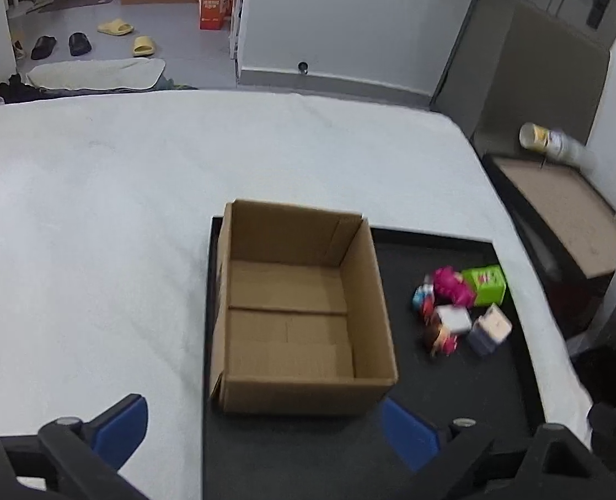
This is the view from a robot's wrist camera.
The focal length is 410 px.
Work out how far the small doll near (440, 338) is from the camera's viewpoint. 44.7 centimeters
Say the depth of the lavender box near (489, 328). 45.8 centimeters
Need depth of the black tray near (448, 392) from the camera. 43.8 centimeters
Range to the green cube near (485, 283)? 49.8 centimeters
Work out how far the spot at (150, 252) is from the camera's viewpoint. 47.6 centimeters
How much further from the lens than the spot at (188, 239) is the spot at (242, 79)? 115.0 centimeters
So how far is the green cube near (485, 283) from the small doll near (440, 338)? 11.0 centimeters
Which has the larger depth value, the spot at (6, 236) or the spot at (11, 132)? the spot at (11, 132)
